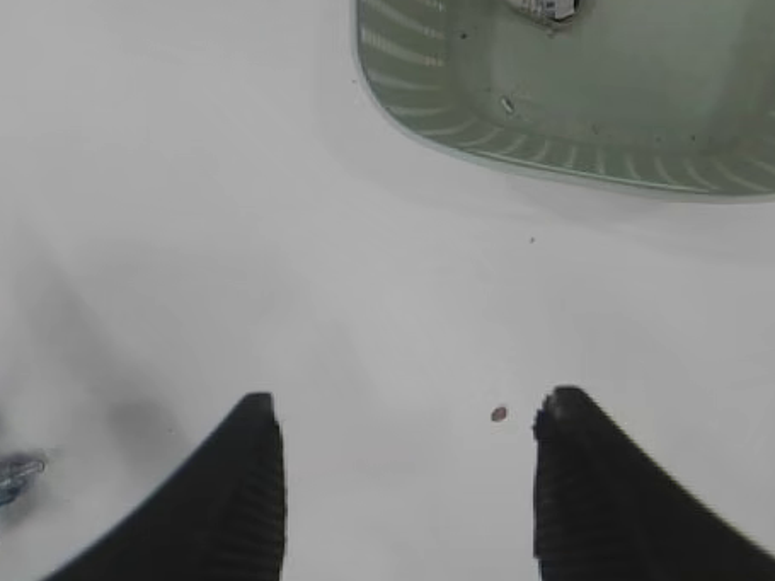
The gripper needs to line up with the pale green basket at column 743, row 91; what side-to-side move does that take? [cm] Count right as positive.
13

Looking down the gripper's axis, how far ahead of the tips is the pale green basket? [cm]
20

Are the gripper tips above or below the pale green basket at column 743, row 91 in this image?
below

